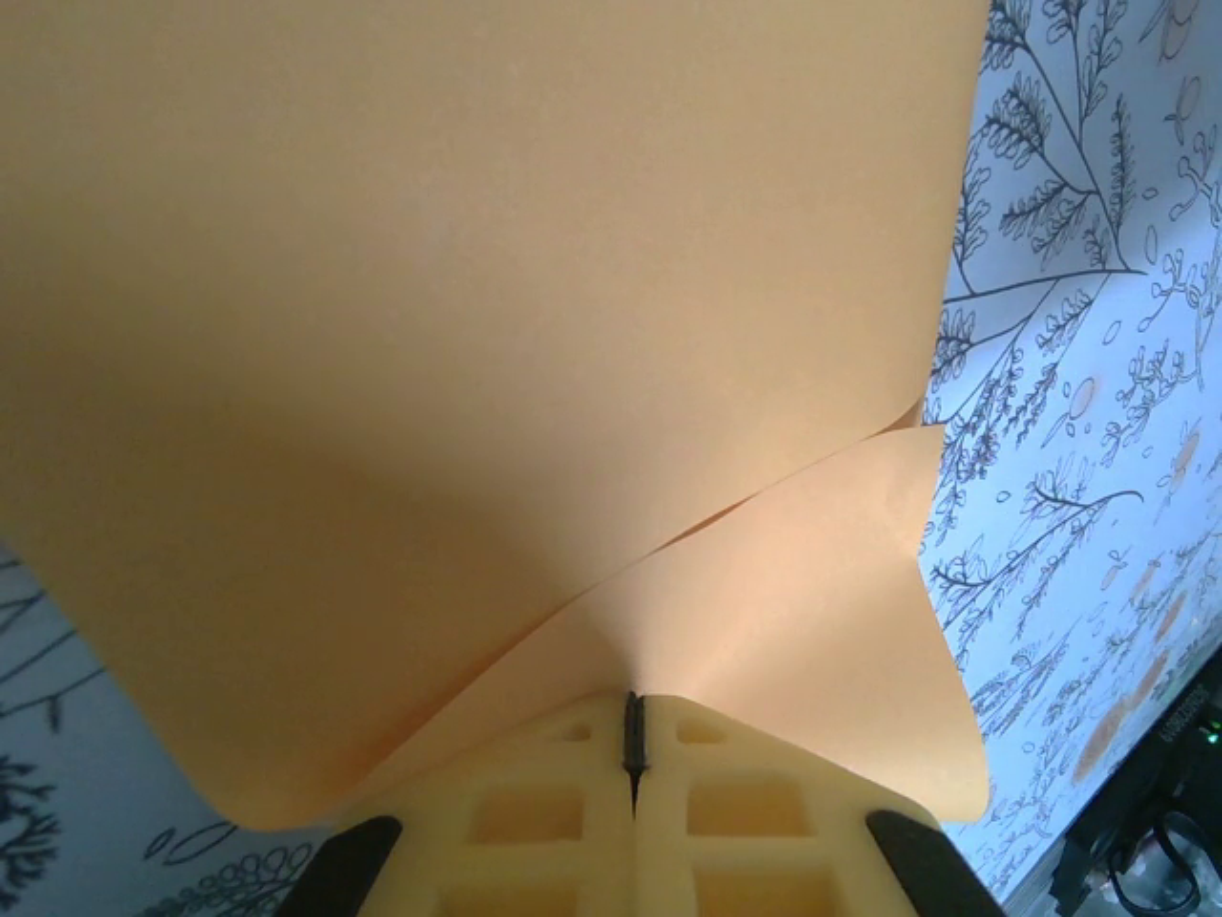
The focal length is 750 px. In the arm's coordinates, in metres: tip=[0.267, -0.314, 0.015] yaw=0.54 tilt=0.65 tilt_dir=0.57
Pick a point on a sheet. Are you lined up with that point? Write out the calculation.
Sheet: at (478, 344)
Spot straight below the gripper: (621, 722)
Error right in the image ≈ -0.016 m
Error up in the image ≈ 0.053 m
Image right, in the arm's axes = (cos(yaw), sin(yaw)) = (cos(0.54), sin(0.54)) = (0.858, 0.514)
Image up, in the arm's axes = (-sin(yaw), cos(yaw)) = (-0.514, 0.858)
Move = error right × image right + error up × image up = -0.016 × (0.858, 0.514) + 0.053 × (-0.514, 0.858) = (-0.041, 0.037) m
New position = tip + move = (0.267, -0.314) + (-0.041, 0.037) = (0.226, -0.277) m
Length of the move = √((-0.041)² + 0.037²) = 0.055 m
Lined up (within 0.02 m)? 0.055 ≥ 0.02, so no
